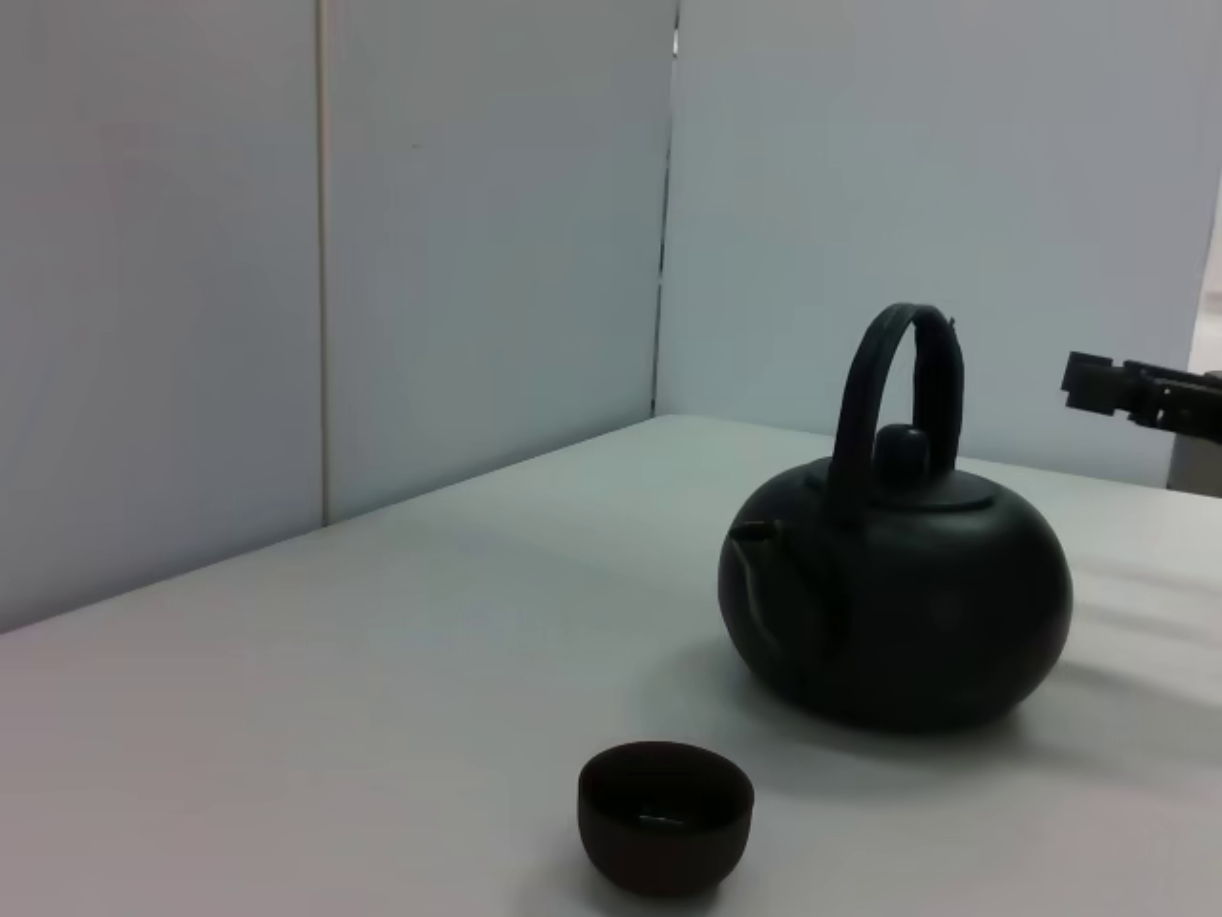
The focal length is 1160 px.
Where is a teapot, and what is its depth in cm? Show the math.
Pixel: (898, 595)
Opposite edges: (804, 464), (1062, 645)
Size in pixels = sqrt((1062 - 804)^2 + (645 - 464)^2) = 315 px
Actual size: about 11.5 cm
Depth = focal length * actual size / size in pixels = 1160 * 11.5 / 315 = 42.3 cm
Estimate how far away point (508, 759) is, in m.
0.41
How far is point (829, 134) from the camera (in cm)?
87.7
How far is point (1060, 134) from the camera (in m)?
0.80
